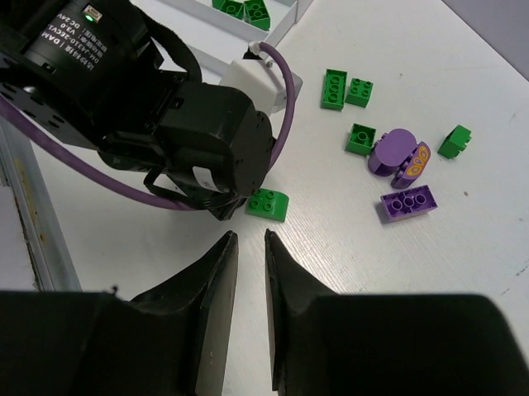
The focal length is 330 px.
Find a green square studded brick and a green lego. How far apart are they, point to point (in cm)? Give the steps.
Green square studded brick: at (256, 12), depth ~ 50.8 cm
Green lego: at (267, 204), depth ~ 39.5 cm
Gap in the image plane ~ 30.3 cm
Depth gap = 50.8 - 39.5 = 11.3 cm
Distance = sqrt(gap in the image plane**2 + depth gap**2) = sqrt(30.3**2 + 11.3**2) = 32.3 cm
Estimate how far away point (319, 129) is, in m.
0.459
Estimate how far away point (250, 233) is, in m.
0.403
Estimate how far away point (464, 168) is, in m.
0.441
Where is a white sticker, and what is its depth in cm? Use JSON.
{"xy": [202, 173], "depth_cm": 20.7}
